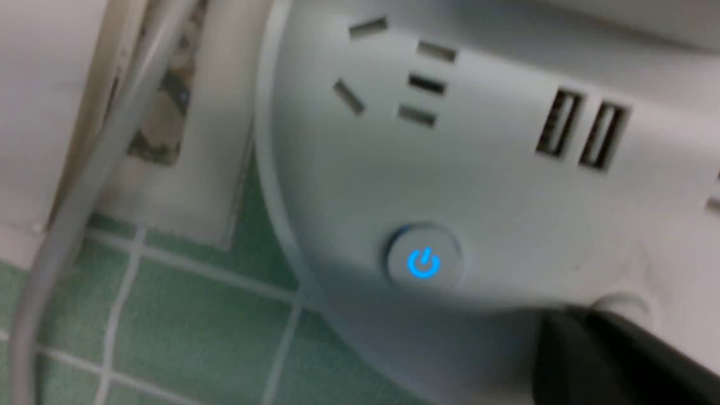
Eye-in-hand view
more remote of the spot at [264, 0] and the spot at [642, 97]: The spot at [264, 0].
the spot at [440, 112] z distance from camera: 0.117 m.
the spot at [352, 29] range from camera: 0.116 m.
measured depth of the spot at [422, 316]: 0.127 m.
